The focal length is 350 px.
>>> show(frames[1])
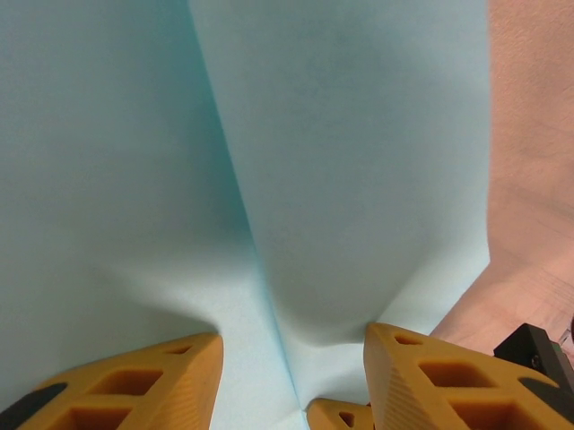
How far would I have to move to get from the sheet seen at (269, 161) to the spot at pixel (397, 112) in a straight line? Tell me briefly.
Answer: Around 3.6 centimetres.
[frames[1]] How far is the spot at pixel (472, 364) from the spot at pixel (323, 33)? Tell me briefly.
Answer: 7.1 centimetres or so.
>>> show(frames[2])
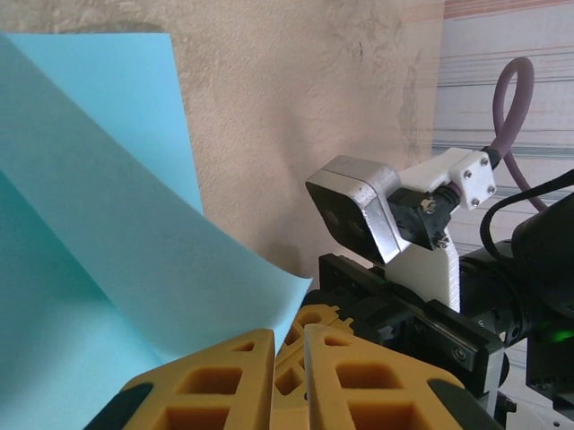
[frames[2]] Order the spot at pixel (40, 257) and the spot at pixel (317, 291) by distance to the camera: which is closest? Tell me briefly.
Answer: The spot at pixel (40, 257) is nearer.
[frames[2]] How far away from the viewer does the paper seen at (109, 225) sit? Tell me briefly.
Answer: Somewhere near 7.8 centimetres.
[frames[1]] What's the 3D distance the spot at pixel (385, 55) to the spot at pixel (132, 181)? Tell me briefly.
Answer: Best guess: 5.9 centimetres.
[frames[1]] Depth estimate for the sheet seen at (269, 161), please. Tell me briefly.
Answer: Roughly 7.4 centimetres from the viewpoint.
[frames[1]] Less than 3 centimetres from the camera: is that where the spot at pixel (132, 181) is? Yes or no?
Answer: No
